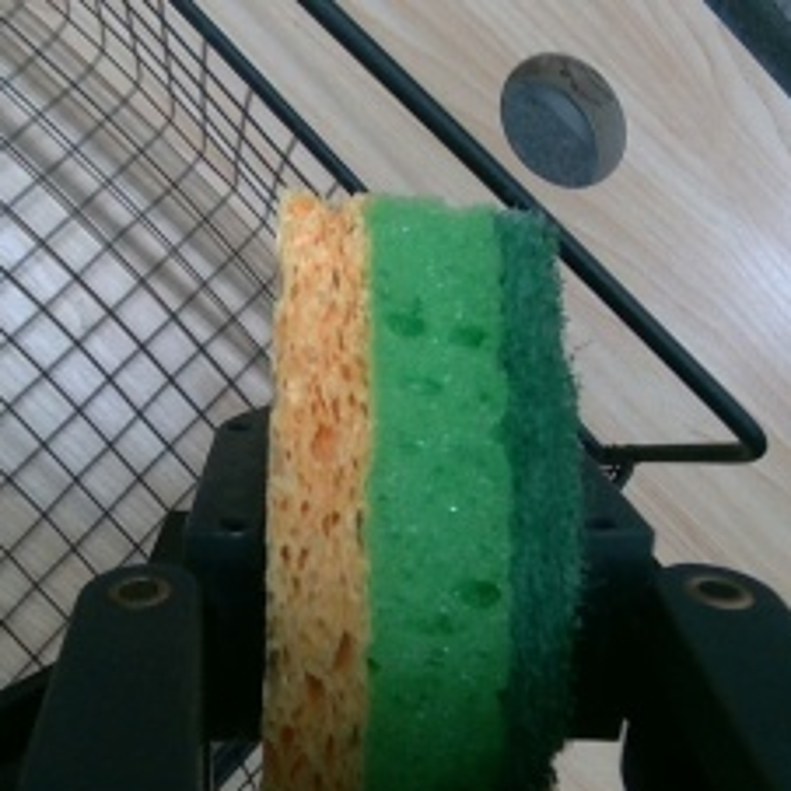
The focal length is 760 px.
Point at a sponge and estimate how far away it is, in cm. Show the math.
Pixel: (421, 491)
Edge pixels: (267, 516), (578, 523)
Apparent size = √((578 - 267)² + (523 - 516)²) = 311 px
Actual size ≈ 2.8 cm
Distance = focal length × actual size / apparent size = 760 × 2.8 / 311 = 6.8 cm
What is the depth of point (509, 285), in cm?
7.1
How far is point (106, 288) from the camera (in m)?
0.215
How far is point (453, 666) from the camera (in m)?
0.064
